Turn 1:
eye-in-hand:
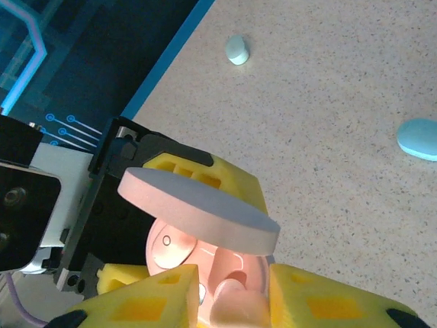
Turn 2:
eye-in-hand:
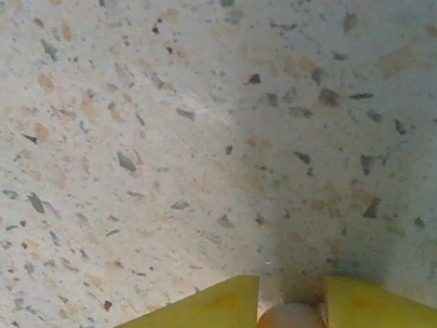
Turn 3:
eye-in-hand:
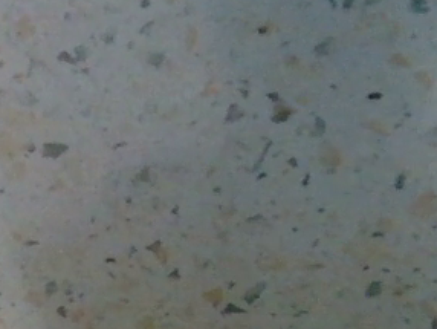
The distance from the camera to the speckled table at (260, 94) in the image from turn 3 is 0.08 m.
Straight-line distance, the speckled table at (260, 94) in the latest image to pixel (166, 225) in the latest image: 0.02 m.
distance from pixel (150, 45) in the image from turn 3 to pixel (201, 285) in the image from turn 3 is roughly 0.03 m
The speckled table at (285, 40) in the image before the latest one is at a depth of 0.07 m.
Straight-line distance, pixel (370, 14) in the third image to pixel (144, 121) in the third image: 0.03 m.
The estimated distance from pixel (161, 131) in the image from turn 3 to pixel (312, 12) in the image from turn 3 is 0.02 m.
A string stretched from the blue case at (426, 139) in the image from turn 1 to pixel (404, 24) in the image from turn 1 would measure 0.19 m.
